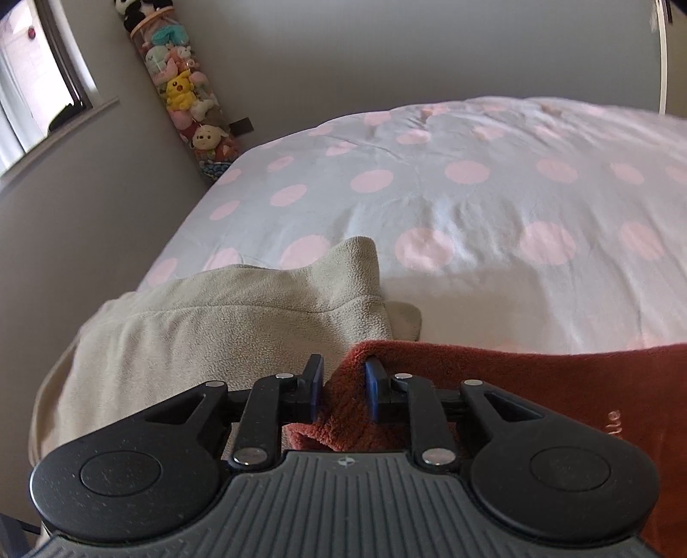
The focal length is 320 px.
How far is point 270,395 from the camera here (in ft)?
0.30

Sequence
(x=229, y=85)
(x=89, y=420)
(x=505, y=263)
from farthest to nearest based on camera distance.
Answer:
(x=229, y=85)
(x=505, y=263)
(x=89, y=420)

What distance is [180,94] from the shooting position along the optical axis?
1.23m

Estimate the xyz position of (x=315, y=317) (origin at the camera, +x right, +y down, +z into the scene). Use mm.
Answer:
(-26, 27, 292)

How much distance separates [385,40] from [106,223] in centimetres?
144.8

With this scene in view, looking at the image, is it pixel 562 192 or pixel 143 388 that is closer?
pixel 143 388

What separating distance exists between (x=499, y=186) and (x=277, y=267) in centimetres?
40.2

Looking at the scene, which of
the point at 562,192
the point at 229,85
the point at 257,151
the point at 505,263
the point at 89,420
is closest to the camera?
the point at 89,420

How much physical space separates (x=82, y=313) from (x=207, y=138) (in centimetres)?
105.2

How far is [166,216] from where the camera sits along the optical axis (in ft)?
4.68

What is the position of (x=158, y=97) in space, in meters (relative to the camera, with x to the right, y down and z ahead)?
(-0.937, -0.964, 1.218)

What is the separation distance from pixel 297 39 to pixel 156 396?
1.58 m

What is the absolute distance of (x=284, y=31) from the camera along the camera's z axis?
1.15m

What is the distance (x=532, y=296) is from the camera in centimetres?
33.1

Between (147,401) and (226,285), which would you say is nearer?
(147,401)

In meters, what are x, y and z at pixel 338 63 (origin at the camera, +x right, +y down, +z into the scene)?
(-0.021, -1.048, 1.237)

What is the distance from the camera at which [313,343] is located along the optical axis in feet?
0.89

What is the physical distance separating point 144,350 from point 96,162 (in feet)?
3.99

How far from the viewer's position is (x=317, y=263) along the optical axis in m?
0.34

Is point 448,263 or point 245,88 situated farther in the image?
point 245,88

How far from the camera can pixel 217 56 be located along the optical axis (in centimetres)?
127.8

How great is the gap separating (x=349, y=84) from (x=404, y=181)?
1.08 metres

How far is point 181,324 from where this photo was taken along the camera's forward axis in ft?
0.92
